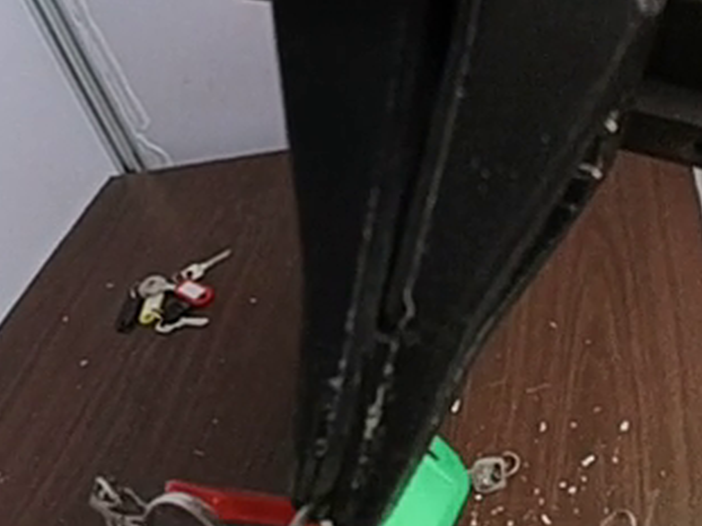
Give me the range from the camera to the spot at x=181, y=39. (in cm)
Roughly 87.1 centimetres from the viewpoint.
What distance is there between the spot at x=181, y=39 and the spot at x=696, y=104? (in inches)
Close to 32.9 inches.
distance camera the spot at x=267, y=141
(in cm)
I'd say 94.6 centimetres.
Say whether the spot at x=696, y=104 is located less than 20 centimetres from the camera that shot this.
yes
